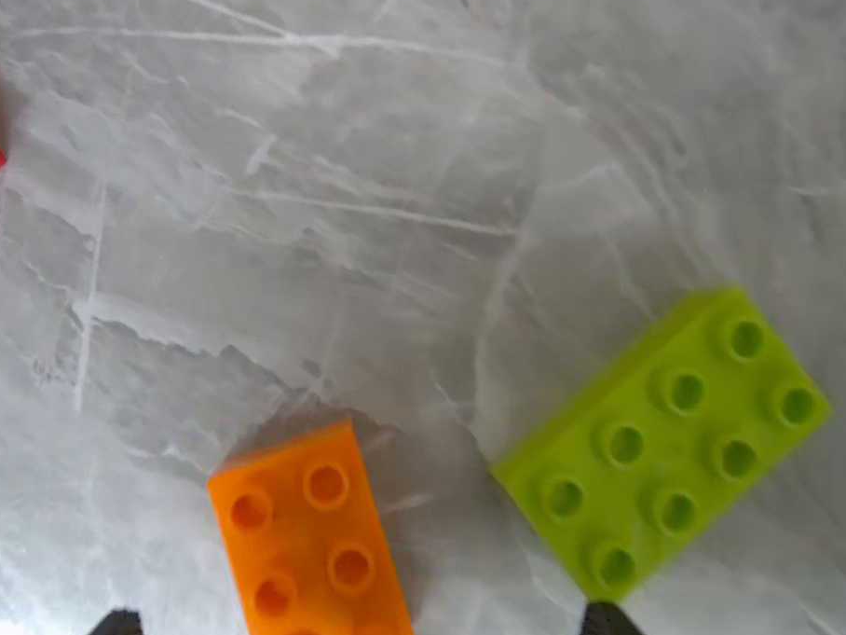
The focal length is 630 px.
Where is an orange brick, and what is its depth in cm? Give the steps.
Position in the image: (305, 537)
Opposite edges: (240, 594), (388, 549)
Size in pixels = sqrt((388 - 240)^2 + (594 - 549)^2) = 155 px
Real size ≈ 3.1 cm
Distance from the camera = focal length * real size / size in pixels = 630 * 3.1 / 155 = 12.6 cm
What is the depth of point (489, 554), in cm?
14.9
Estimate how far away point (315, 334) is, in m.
0.150
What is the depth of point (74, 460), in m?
0.148
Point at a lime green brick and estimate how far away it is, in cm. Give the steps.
Position in the image: (640, 463)
Opposite edges: (548, 544), (779, 337)
Size in pixels = sqrt((779 - 548)^2 + (544 - 337)^2) = 310 px
Real size ≈ 6.3 cm
Distance from the camera = focal length * real size / size in pixels = 630 * 6.3 / 310 = 12.8 cm
